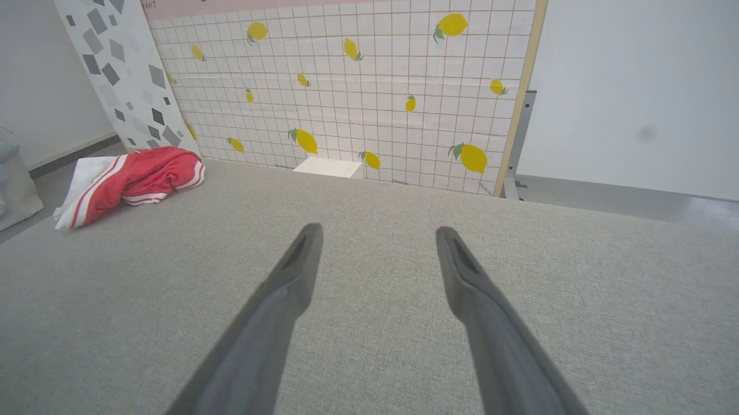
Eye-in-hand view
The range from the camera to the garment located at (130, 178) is 0.41 m.
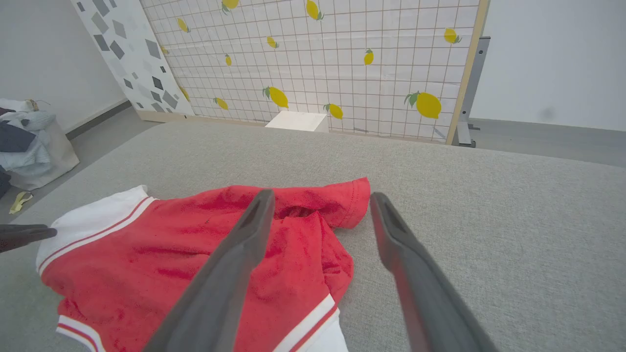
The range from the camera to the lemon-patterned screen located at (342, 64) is 0.85 m.
